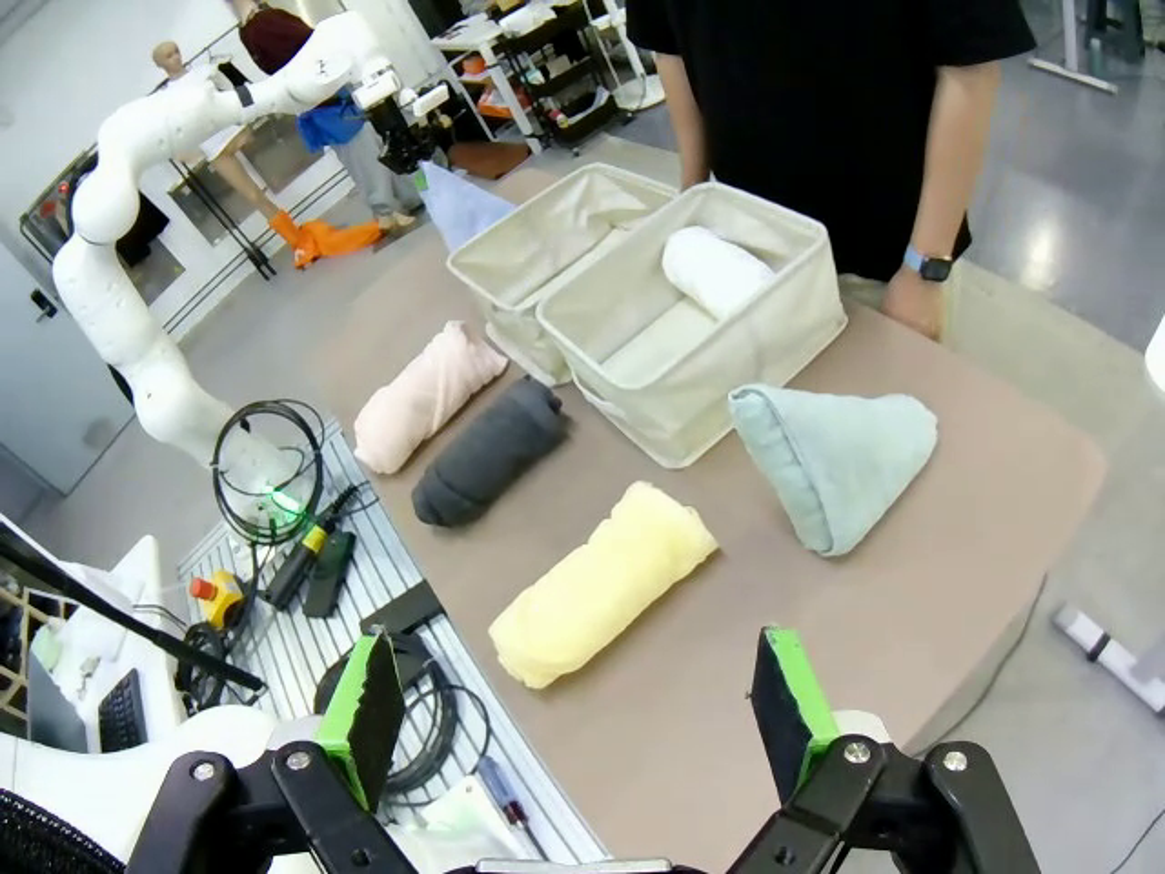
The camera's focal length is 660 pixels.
* **length (the yellow roll at (652, 538)) (centimeters):** 22.1
* **required jaw opening for the yellow roll at (652, 538) (centimeters):** 8.6
* **the dark grey roll at (519, 426) maximum length (centimeters):** 21.2
